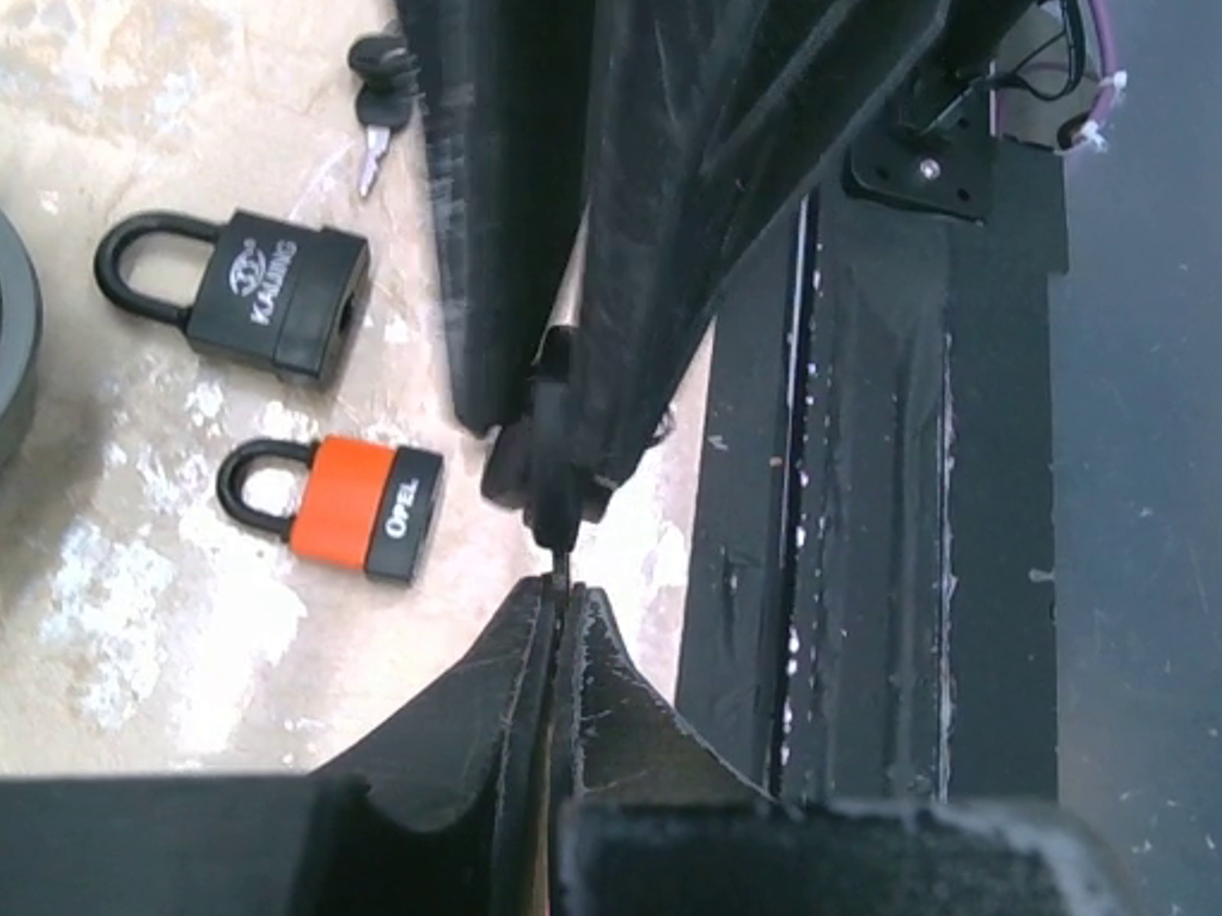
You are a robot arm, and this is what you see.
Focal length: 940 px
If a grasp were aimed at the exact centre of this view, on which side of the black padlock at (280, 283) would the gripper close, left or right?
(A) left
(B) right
(B) right
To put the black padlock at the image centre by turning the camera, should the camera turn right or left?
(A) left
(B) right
(A) left
